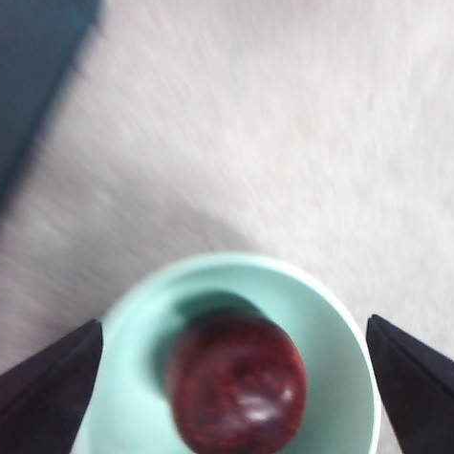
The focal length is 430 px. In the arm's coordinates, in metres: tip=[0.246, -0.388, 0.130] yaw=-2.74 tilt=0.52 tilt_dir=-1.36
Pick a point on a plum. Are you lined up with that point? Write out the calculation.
Plum: at (234, 382)
Going straight down, the gripper lands at: (222, 316)
Gap right in the picture ~ 0.003 m
Gap up in the picture ~ -0.024 m
Picture right, in the arm's axes = (cos(yaw), sin(yaw)) = (cos(-2.74), sin(-2.74)) = (-0.920, -0.391)
Picture up, in the arm's axes = (-sin(yaw), cos(yaw)) = (0.391, -0.920)
Move = gap right * picture right + gap up * picture up = 0.003 * (-0.920, -0.391) + (-0.024) * (0.391, -0.920) = (-0.012, 0.021) m
Goal = tip + move = (0.246, -0.388) + (-0.012, 0.021) = (0.234, -0.367) m
Distance to move = sqrt((-0.012)**2 + 0.021**2) = 0.024 m
Lined up (within 0.02 m)? 0.024 >= 0.02, so no
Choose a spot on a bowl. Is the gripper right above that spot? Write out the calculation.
Bowl: at (335, 330)
Going straight down, the gripper lands at: (222, 316)
Gap right in the picture ~ 0.047 m
Gap up in the picture ~ -0.006 m
Picture right, in the arm's axes = (cos(yaw), sin(yaw)) = (cos(-2.74), sin(-2.74)) = (-0.920, -0.391)
Picture up, in the arm's axes = (-sin(yaw), cos(yaw)) = (0.391, -0.920)
Move = gap right * picture right + gap up * picture up = 0.047 * (-0.920, -0.391) + (-0.006) * (0.391, -0.920) = (-0.046, -0.013) m
Goal = tip + move = (0.246, -0.388) + (-0.046, -0.013) = (0.200, -0.401) m
Distance to move = sqrt((-0.046)**2 + (-0.013)**2) = 0.048 m
Lined up (within 0.02 m)? 0.048 >= 0.02, so no
